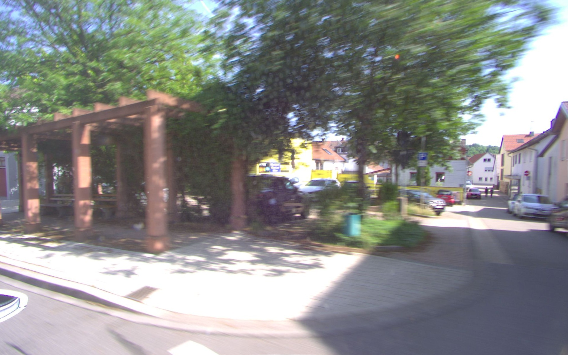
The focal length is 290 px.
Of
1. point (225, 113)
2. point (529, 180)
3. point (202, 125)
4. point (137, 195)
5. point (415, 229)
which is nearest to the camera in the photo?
point (137, 195)

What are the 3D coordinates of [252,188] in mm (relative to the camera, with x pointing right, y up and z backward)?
(-977, -160, -8876)

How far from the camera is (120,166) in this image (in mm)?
10111

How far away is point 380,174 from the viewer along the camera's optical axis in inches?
1643

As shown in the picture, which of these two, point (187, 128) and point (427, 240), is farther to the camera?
point (427, 240)

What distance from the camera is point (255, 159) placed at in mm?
8345

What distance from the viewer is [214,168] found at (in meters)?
7.98

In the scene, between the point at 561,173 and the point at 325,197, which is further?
the point at 561,173

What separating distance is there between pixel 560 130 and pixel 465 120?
17439mm

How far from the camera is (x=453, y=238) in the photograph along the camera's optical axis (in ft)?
29.6

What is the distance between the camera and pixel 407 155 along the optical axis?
53.3 ft

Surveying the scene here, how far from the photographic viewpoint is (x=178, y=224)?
28.9 feet

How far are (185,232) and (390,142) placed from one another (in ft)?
24.1

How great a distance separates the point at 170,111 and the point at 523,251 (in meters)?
9.09

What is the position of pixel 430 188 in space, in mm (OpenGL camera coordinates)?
(16392, -616, -32512)

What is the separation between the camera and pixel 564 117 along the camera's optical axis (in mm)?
17839

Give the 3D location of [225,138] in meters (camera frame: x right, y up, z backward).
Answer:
(-1.44, 1.04, -7.13)

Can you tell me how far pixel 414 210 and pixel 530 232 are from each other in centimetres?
526

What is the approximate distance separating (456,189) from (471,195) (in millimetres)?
13907

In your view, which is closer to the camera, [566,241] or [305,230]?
[305,230]

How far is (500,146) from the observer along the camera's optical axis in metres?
59.9

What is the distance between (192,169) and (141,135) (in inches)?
104

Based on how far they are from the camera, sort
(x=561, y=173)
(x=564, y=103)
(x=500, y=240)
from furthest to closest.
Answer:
(x=564, y=103) > (x=561, y=173) > (x=500, y=240)
